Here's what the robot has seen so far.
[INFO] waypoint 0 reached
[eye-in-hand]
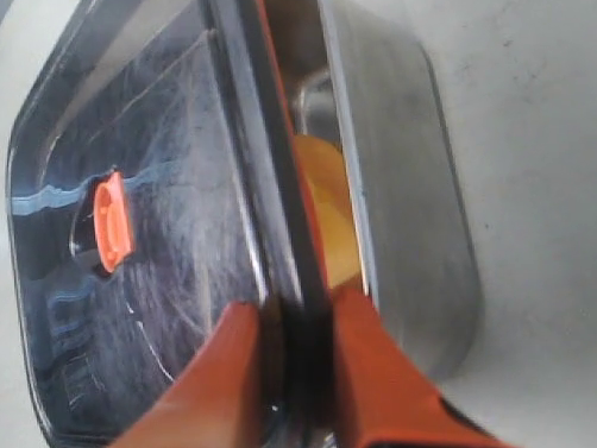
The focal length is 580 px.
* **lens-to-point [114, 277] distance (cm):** 19.8
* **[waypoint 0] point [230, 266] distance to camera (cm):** 13.8
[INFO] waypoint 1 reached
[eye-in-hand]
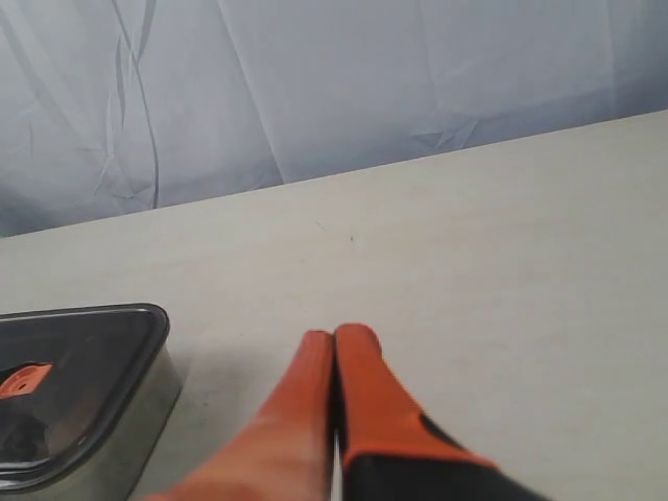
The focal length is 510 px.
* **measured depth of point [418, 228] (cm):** 53.2
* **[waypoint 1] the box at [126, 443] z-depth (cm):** 33.0
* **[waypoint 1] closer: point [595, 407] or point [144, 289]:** point [595, 407]
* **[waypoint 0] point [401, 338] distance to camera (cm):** 16.1
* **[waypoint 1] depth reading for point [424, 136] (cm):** 72.3
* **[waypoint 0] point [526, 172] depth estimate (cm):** 17.2
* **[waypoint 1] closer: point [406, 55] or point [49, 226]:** point [406, 55]
